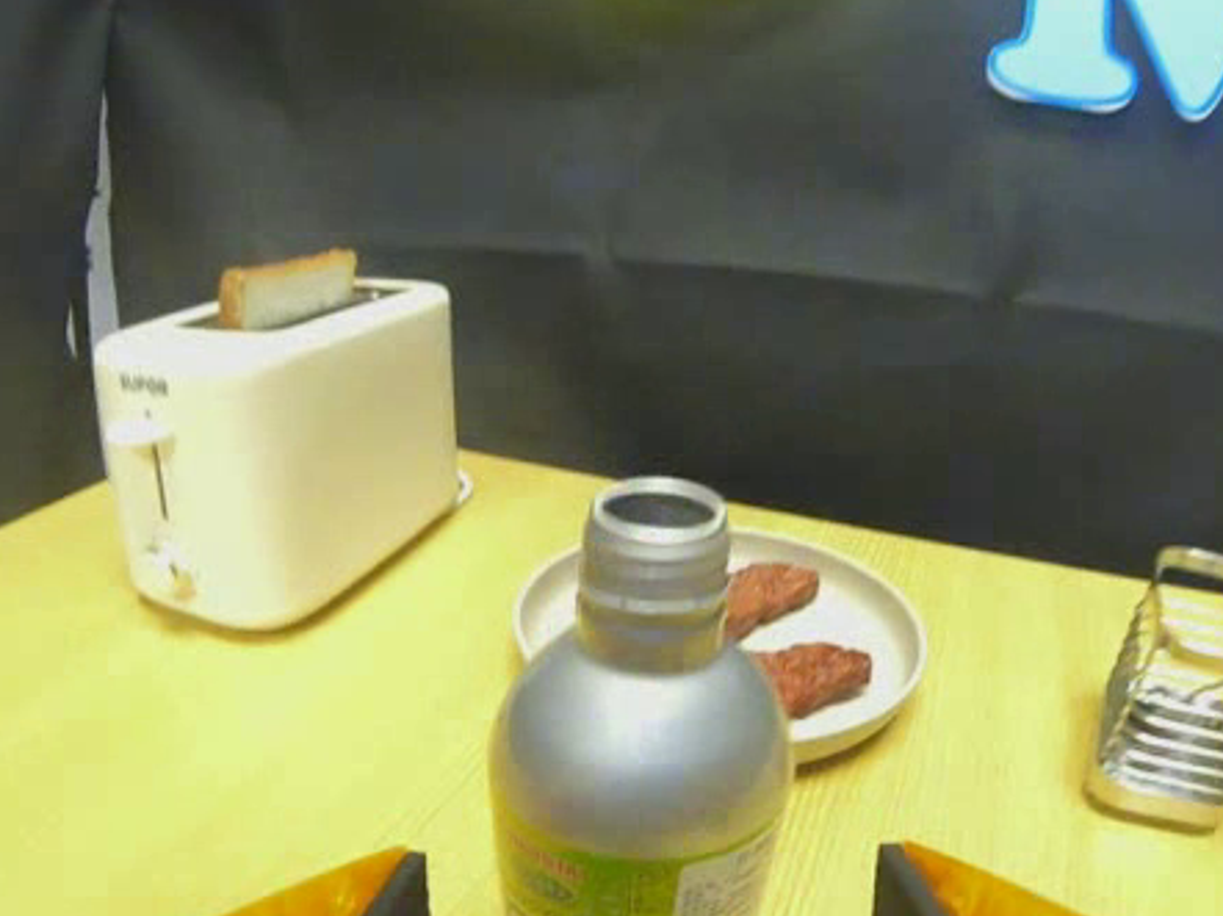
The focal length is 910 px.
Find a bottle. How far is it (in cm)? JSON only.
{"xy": [640, 792], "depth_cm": 14.6}
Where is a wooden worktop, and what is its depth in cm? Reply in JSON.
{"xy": [59, 723], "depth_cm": 35.9}
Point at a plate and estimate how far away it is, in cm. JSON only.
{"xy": [870, 624], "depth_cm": 43.9}
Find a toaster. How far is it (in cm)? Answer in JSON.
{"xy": [283, 444], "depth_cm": 42.5}
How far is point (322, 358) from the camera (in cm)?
43.8
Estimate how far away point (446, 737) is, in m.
0.370
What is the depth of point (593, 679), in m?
0.154
